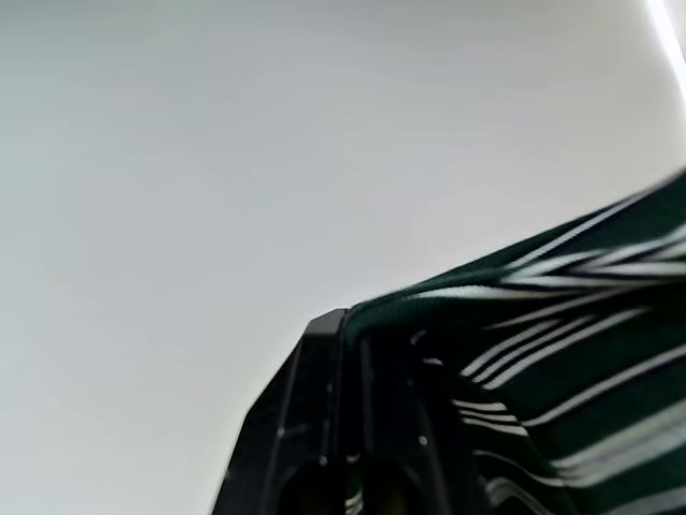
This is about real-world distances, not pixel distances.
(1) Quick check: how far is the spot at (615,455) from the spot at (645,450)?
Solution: 0.4 inches
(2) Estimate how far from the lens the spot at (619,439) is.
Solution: 4.1 inches
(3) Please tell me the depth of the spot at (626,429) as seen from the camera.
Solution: 4.1 inches
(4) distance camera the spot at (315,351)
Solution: 2.7 inches
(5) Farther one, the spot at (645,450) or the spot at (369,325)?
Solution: the spot at (645,450)
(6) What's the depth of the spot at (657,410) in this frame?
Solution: 4.0 inches
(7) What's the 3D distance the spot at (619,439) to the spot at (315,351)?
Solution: 4.2 inches
